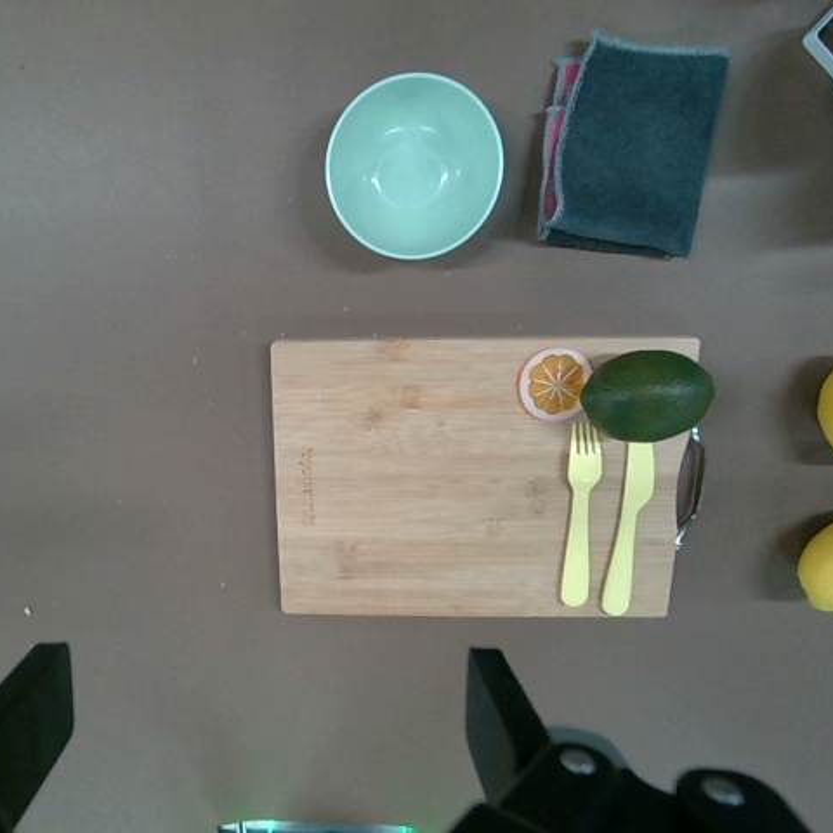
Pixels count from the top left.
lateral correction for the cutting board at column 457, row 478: right
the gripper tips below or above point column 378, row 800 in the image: above
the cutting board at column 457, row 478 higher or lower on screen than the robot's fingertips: higher
